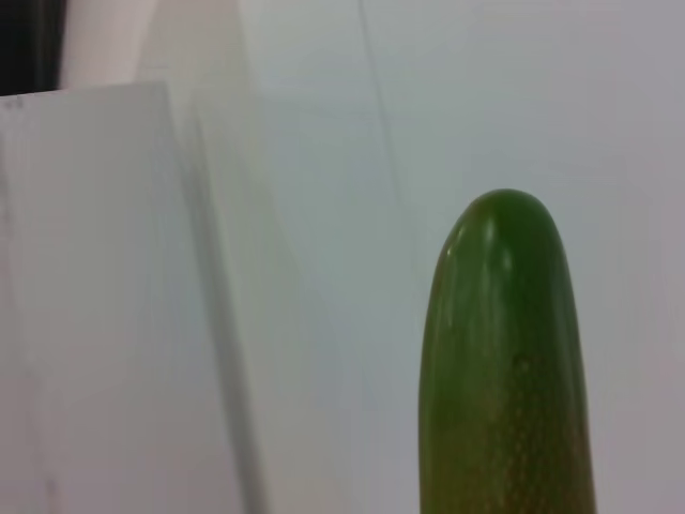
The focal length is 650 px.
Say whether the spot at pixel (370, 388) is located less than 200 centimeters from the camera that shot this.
yes

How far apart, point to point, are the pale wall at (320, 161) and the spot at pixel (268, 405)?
47.1 centimeters

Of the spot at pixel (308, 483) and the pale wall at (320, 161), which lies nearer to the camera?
the pale wall at (320, 161)

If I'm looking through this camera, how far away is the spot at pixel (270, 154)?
97.3 centimeters

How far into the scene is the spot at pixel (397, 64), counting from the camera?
67.9 centimeters

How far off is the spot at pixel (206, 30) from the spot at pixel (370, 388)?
69.8 centimeters

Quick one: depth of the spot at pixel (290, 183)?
93.0 centimeters

